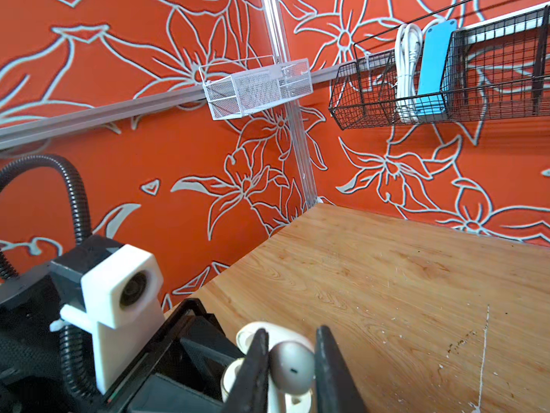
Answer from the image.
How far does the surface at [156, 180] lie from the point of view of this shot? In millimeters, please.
633
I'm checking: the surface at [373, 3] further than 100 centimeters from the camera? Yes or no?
No
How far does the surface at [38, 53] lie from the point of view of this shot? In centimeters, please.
47.6
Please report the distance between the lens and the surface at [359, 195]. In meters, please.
0.806
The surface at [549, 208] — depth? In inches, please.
18.4
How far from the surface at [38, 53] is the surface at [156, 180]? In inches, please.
11.4
